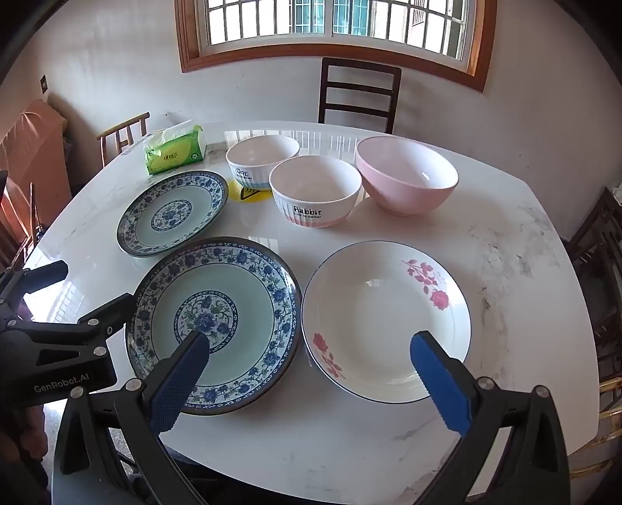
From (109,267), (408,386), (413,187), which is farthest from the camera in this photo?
(109,267)

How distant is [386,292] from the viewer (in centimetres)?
25.6

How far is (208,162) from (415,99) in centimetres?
100.2

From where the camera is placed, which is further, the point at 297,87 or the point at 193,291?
the point at 297,87

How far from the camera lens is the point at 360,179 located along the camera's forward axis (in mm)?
282

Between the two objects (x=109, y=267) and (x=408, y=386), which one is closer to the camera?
(x=408, y=386)

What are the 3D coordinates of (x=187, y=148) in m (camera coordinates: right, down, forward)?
(-0.252, -0.240, 0.408)

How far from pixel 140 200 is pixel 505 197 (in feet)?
2.50

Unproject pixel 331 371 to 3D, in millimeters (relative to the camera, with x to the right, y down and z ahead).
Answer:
(18, 89, 185)

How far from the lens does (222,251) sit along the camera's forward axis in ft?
0.89

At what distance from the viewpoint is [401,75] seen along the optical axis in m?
0.73

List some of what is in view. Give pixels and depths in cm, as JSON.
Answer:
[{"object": "ribbed white bowl", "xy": [315, 194], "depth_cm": 34.6}]

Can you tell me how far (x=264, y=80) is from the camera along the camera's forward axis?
904 mm

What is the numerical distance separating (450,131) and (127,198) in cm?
133.5

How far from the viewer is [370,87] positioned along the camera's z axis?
0.81 meters

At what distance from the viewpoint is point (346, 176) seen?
31.4 centimetres

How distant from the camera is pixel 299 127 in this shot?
548mm

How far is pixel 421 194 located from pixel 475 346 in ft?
0.61
